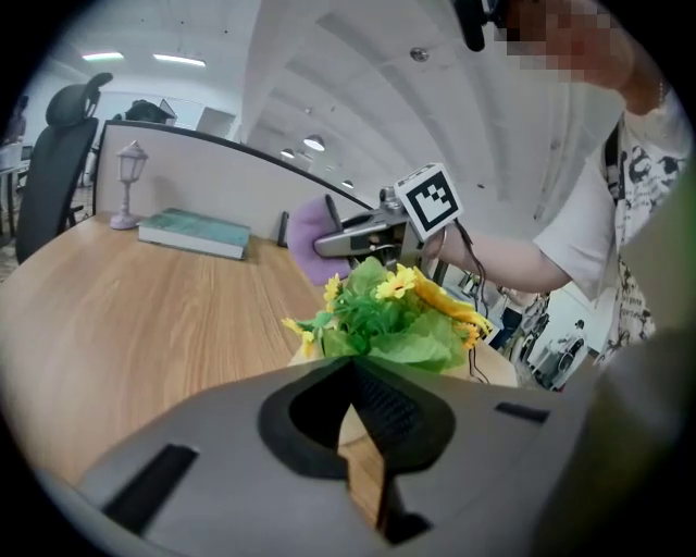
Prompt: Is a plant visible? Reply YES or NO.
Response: YES

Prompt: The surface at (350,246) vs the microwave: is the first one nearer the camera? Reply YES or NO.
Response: not in frame

